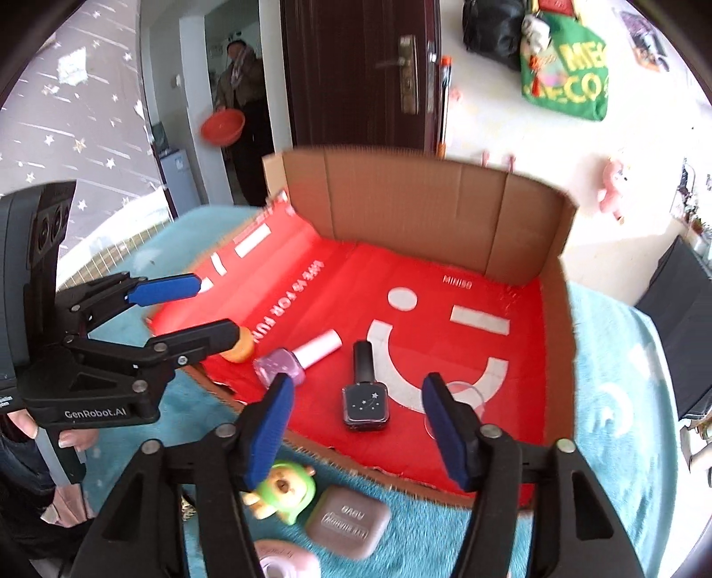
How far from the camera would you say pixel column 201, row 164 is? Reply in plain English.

Its depth is about 178 cm.

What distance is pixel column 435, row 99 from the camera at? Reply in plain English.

About 61 cm.

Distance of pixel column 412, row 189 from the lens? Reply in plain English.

That's 28 cm.

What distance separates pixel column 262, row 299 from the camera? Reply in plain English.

That's 30 cm.

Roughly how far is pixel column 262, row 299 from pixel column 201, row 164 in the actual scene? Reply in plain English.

Approximately 225 cm.

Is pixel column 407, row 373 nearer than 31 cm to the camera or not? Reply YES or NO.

YES

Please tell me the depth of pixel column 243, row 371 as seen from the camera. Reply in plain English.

Somewhere near 23 cm.

